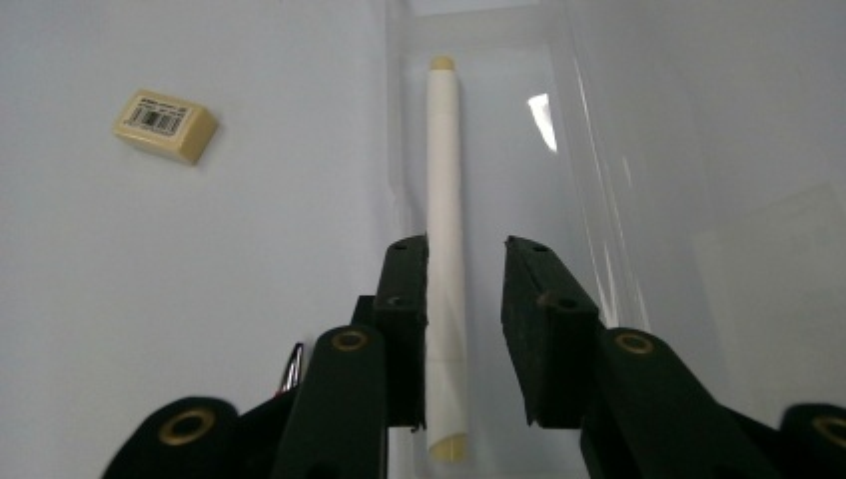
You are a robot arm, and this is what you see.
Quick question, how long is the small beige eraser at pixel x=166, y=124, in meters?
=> It comes to about 0.035 m.
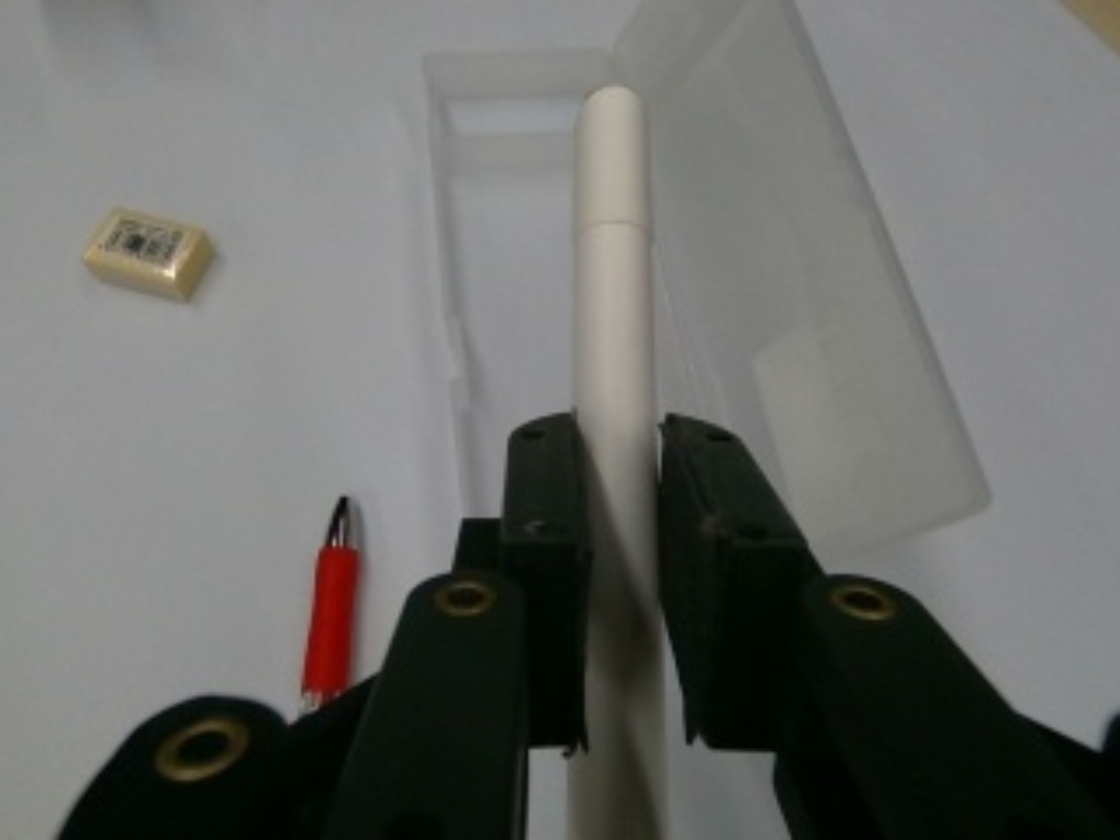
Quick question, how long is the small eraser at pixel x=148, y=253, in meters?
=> It comes to about 0.036 m.
